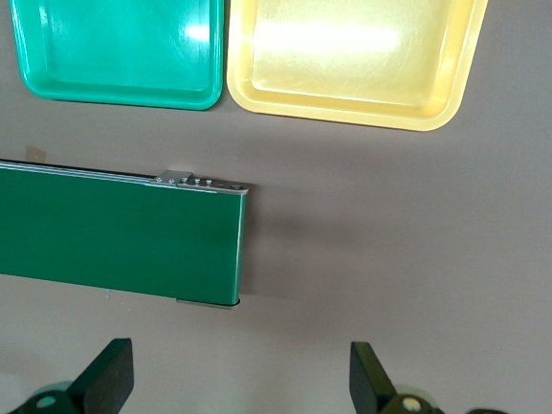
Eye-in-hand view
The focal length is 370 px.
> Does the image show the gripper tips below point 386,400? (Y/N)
N.
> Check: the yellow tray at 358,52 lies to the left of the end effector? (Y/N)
N
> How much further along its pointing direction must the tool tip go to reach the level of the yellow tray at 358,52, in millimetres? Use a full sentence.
In the gripper's forward direction, the gap from the tips to the yellow tray at 358,52 measures 287 mm.
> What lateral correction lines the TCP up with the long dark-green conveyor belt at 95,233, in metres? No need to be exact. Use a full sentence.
In the left-right direction, the long dark-green conveyor belt at 95,233 is displaced from the claw by 0.20 m left.
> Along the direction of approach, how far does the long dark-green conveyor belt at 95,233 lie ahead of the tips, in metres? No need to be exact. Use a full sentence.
Measured along the approach axis, the fingertips are short of the long dark-green conveyor belt at 95,233 by 0.30 m.
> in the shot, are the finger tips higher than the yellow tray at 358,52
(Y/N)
N.
